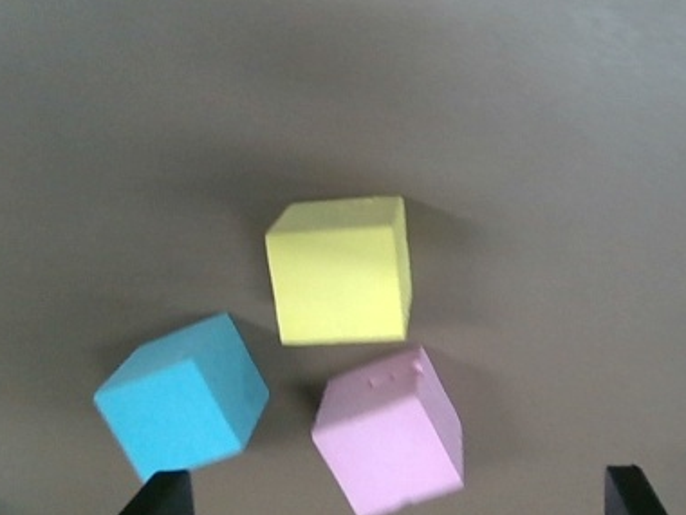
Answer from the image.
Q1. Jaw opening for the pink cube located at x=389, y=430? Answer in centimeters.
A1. Approx. 7.8 centimeters.

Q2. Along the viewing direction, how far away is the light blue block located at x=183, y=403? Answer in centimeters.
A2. Approx. 35.9 centimeters.

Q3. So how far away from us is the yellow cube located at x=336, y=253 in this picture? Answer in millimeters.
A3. Approx. 332 millimeters.

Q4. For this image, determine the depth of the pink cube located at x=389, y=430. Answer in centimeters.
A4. Approx. 35.9 centimeters.

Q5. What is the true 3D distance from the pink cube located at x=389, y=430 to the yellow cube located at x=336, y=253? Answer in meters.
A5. Approx. 0.099 meters.

